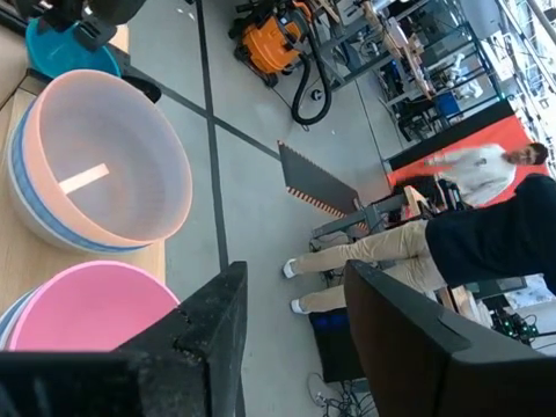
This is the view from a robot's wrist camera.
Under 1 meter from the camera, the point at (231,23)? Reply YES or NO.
NO.

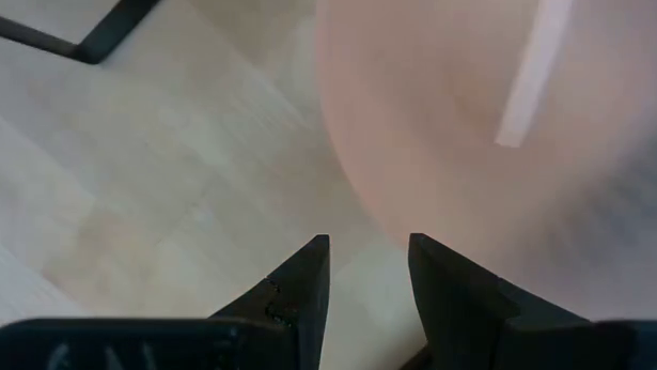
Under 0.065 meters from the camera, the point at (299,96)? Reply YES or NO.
NO.

